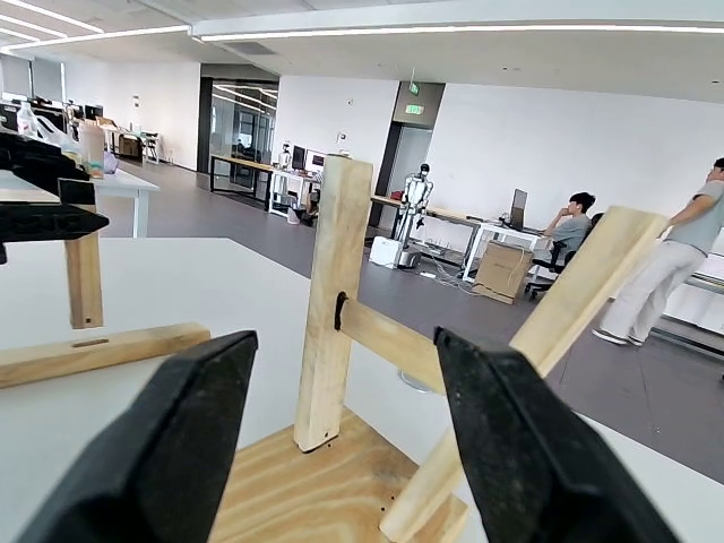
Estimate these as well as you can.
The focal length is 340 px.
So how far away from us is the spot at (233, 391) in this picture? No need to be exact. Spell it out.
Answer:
eight centimetres
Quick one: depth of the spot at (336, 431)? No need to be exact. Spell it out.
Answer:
twenty-seven centimetres
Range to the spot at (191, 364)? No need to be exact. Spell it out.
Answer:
seven centimetres
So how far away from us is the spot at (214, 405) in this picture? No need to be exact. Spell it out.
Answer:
seven centimetres
